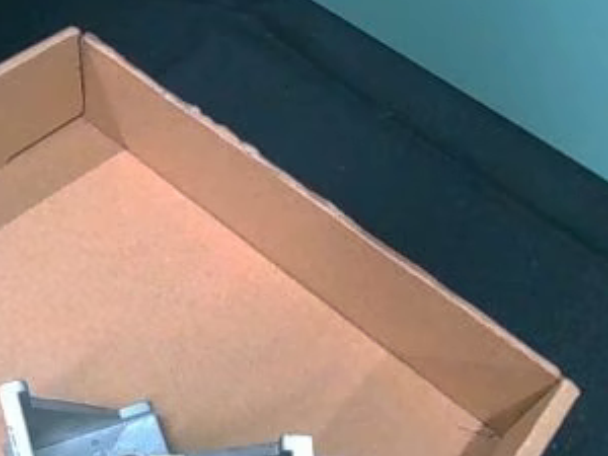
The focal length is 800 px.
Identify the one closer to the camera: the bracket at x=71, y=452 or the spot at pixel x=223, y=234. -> The bracket at x=71, y=452.
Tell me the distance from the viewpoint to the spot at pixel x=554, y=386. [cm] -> 22.9 cm.
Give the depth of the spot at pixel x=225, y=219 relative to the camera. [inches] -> 11.0 in.
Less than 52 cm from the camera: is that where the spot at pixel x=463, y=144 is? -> Yes.
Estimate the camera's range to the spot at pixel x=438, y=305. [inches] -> 9.4 in.
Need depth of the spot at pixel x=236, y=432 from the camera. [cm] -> 23.7 cm.
